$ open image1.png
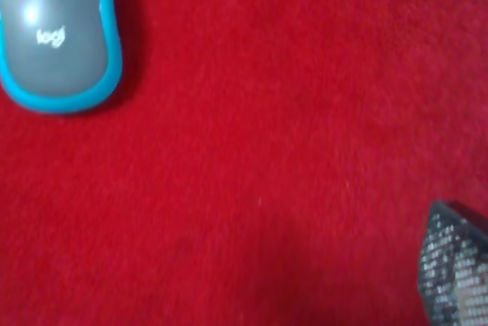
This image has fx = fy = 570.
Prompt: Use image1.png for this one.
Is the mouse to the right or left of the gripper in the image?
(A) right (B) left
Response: (B) left

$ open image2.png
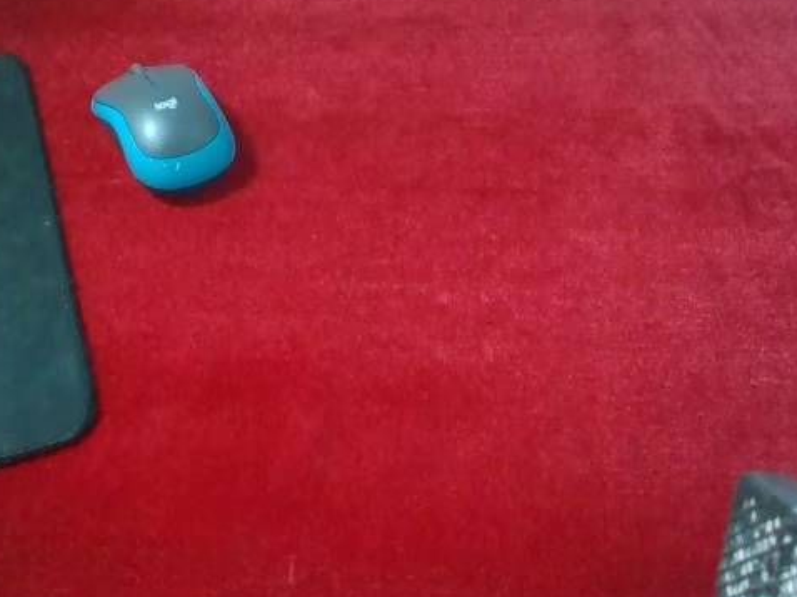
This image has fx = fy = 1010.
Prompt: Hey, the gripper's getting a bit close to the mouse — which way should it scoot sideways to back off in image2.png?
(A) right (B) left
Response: (A) right

